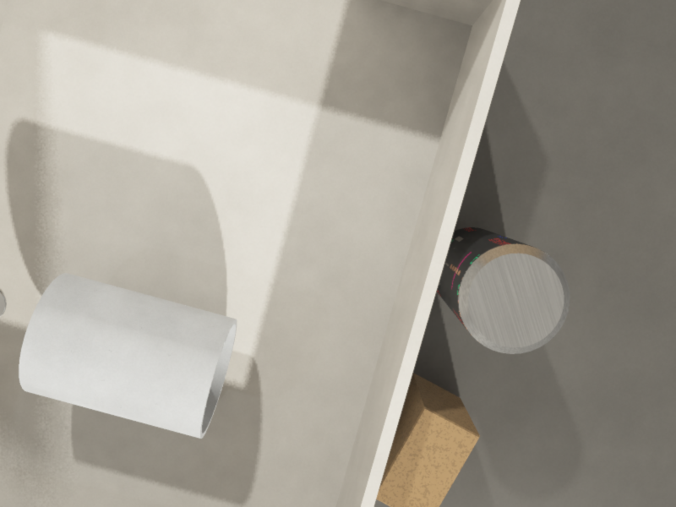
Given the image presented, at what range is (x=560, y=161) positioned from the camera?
0.471 meters

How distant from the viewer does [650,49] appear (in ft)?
1.520

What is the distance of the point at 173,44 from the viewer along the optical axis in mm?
465

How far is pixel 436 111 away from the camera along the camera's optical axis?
0.466 metres

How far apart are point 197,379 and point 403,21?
25.2 cm

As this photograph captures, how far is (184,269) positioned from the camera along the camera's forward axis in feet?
1.571

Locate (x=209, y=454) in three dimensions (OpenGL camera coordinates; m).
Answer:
(-0.086, -0.134, -0.491)

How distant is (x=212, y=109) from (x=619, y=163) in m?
0.263

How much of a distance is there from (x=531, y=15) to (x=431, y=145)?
102 mm

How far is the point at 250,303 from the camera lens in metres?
0.480

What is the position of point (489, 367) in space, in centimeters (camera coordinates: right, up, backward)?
(10.0, -7.6, -48.5)

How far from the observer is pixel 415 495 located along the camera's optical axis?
0.417 m

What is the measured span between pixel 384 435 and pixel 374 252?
14.2 cm

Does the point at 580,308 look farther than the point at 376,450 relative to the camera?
Yes

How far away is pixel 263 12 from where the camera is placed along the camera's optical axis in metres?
0.462

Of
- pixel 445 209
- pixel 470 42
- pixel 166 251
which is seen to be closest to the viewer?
pixel 445 209
